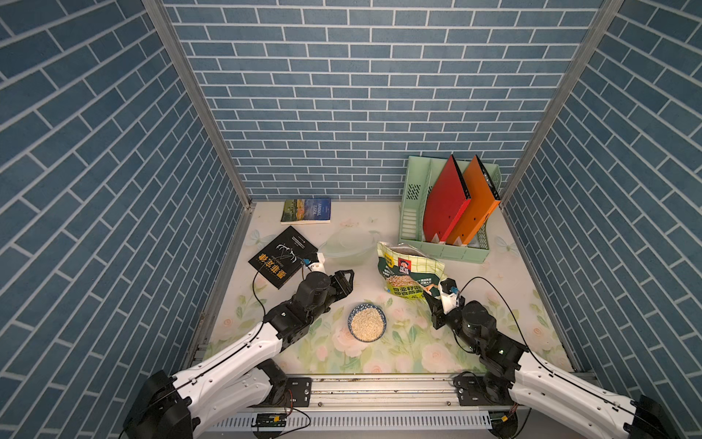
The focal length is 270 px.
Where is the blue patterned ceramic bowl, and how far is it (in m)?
(367, 323), 0.810 m
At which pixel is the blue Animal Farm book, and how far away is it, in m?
(295, 210), 1.180 m
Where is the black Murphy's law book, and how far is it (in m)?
(279, 261), 0.987 m
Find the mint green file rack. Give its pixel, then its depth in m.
(421, 171), 1.041 m
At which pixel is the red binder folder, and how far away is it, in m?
(450, 191), 0.829 m
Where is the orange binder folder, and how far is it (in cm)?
(481, 190), 87.8 cm
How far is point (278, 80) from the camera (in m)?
0.863
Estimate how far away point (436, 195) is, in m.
1.071
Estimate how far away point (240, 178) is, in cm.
116.0
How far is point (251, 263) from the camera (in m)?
0.967
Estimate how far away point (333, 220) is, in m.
1.145
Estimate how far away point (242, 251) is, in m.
1.059
